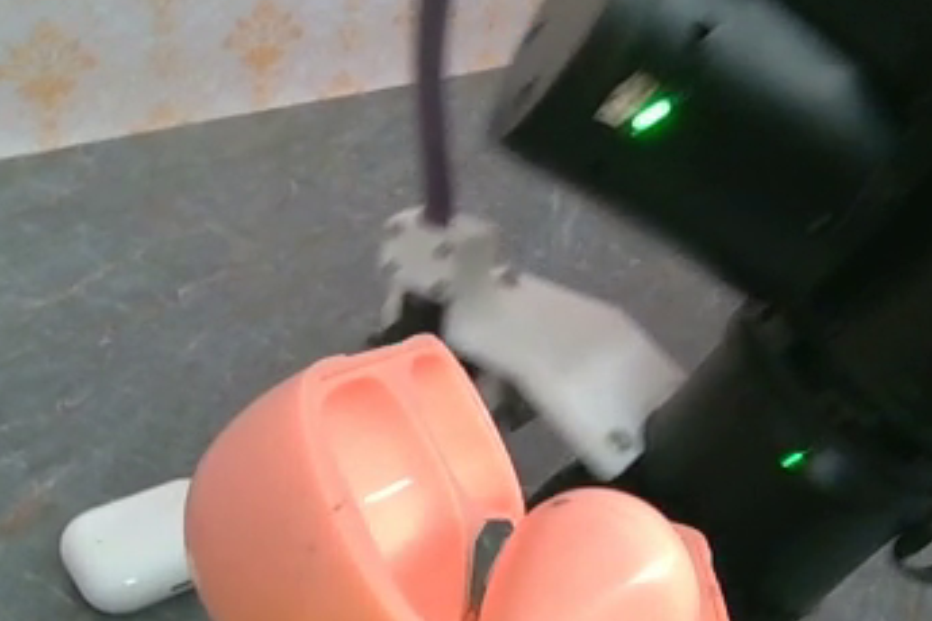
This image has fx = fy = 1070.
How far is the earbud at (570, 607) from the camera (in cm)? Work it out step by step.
Real size ≈ 1.4 cm
Opposite edges: (482, 607), (701, 607)
Size in the image = 701 − 482 = 219 px
Distance from the camera = focal length × real size / size in the image = 1070 × 1.4 / 219 = 6.8 cm
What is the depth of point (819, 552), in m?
0.218
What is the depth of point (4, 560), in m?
0.386
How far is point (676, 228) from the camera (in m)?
0.180
